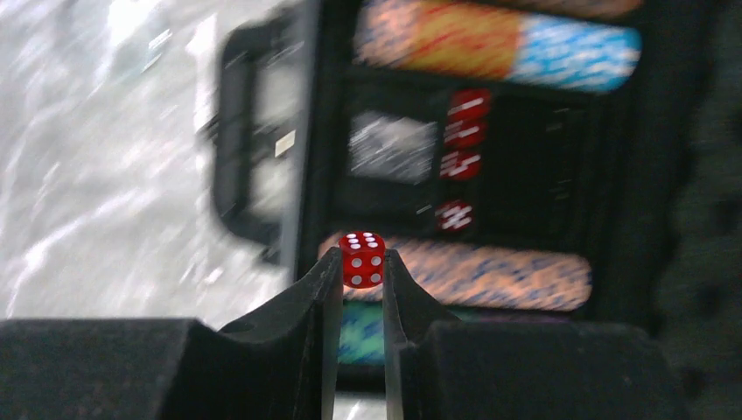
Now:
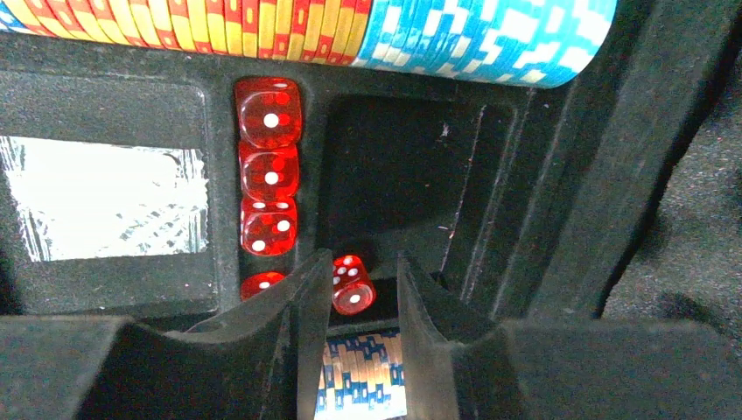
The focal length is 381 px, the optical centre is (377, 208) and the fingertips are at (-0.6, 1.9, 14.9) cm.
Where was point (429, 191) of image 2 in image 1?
[547, 162]
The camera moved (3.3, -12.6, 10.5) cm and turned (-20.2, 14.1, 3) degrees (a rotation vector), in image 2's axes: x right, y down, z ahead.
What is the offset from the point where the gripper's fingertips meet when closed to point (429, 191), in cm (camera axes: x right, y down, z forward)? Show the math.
Match in image 1: (547, 162)
Lens distortion: small
Without the rotation = (547, 162) rotated by (20.2, -14.1, -3) degrees = (449, 15)
Parallax in y = 15 - 191 = -176 px
Pixels from centre = 15 - 208 = -193 px
Depth = (focal length * move down - pixels from centre * move ahead) / parallax = (381 * (-12.6) - (-193) * 10.5) / (-176) = (-4800.6 - (-2026.5)) / (-176) = -2774.1 / (-176) = 15.8 cm
Right of the camera = (x - centre x) * depth / focal length = (429 - 377) * 15.8 / 381 = 2.2 cm
Down from the camera = (y - centre y) * depth / focal length = (191 - 208) * 15.8 / 381 = -0.7 cm
From the fingertips = (right, down, depth) - fingertips = (2.2, -0.7, 15.8) - (-0.6, 1.9, 14.9) = (2.8, -2.6, 0.9) cm
If I closed now, would that point be between the fingertips? no
